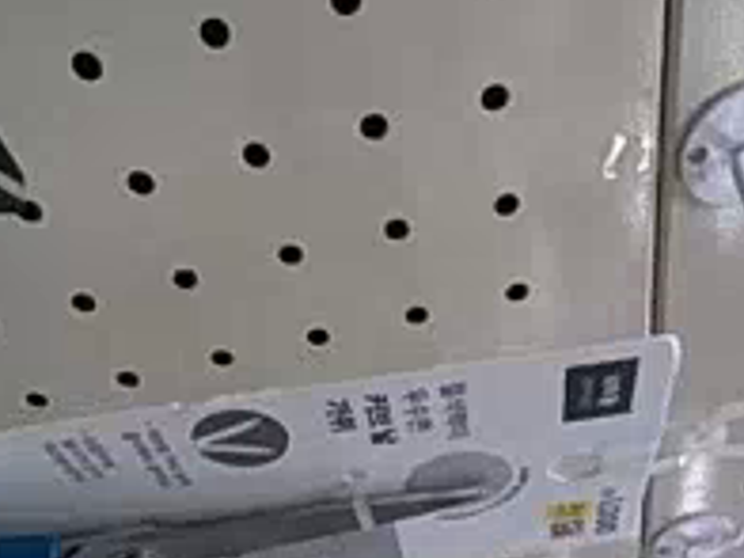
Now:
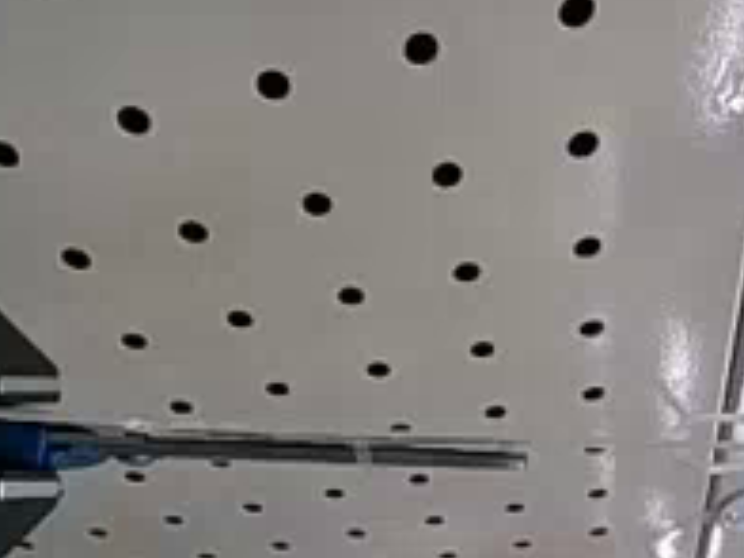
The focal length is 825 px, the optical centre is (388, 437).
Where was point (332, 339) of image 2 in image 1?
[303, 376]
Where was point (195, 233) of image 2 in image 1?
[186, 280]
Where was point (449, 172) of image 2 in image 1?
[399, 228]
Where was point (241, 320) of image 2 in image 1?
[223, 359]
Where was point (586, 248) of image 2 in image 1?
[516, 293]
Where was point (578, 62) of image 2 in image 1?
[499, 138]
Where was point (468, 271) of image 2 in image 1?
[418, 314]
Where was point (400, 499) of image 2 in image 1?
hidden
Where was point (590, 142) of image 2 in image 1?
[512, 202]
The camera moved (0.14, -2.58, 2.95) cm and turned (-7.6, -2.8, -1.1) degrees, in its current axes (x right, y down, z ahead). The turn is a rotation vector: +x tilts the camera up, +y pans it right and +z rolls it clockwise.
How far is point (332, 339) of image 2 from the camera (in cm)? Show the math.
Match in image 1: (303, 376)
Lens distortion: small
Corrected for the turn = (303, 376) rotated by (7.6, 2.8, 1.1) degrees = (345, 263)
Shift in y = 263 − 339 = -76 px
Pixels from centre = 263 − 437 = -174 px
Depth = (focal length × move down − pixels from centre × move ahead) / shift = (825 × (-2.58) − (-174) × 2.95) / (-76) = (-2128.5 − (-513.3)) / (-76) = -1615.2 / (-76) = 21.3 cm
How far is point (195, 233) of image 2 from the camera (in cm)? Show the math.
Match in image 1: (186, 280)
Lens distortion: small
Corrected for the turn = (186, 280) rotated by (7.6, 2.8, 1.1) degrees = (226, 162)
Shift in y = 162 − 233 = -71 px
Pixels from centre = 162 − 437 = -275 px
Depth = (focal length × move down − pixels from centre × move ahead) / shift = (825 × (-2.58) − (-275) × 2.95) / (-71) = (-2128.5 − (-811.25)) / (-71) = -1317.25 / (-71) = 18.6 cm
